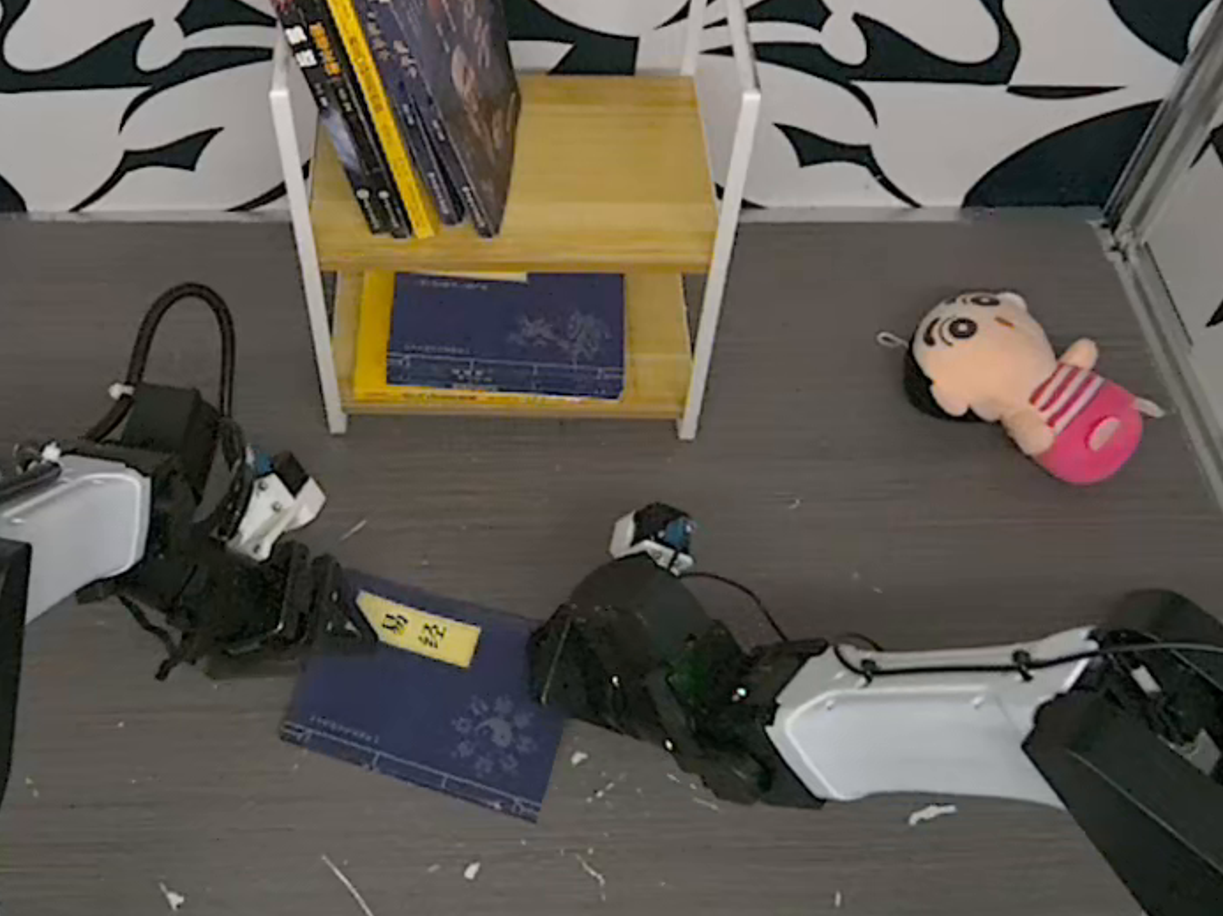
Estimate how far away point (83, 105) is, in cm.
119.5
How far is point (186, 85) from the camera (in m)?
1.179
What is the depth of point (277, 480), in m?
0.917
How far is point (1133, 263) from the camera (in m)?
1.280
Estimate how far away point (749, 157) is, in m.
0.842
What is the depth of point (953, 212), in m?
1.292
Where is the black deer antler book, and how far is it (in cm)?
(359, 120), 86.0 cm
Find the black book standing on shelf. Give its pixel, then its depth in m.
(290, 4), 0.798 m
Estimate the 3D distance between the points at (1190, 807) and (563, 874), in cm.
46.7
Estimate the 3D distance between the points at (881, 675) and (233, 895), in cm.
45.5
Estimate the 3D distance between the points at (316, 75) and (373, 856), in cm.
50.4
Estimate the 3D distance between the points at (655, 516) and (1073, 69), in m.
0.620
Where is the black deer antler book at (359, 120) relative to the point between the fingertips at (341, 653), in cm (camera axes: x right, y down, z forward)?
1.7, -35.8, -7.0
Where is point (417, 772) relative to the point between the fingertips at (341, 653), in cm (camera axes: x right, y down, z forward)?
5.3, 7.4, -2.8
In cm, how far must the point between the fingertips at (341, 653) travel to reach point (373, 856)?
13.5
